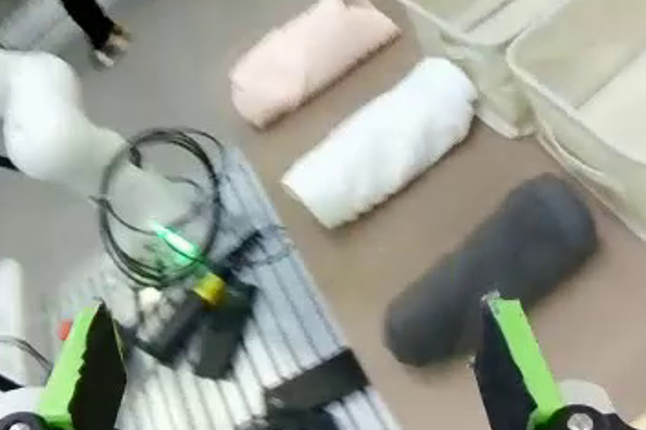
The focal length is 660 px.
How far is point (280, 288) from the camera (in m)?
0.944
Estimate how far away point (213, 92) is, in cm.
293.3
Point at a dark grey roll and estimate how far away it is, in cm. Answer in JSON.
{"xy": [537, 238], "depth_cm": 54.4}
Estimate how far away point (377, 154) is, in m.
0.715
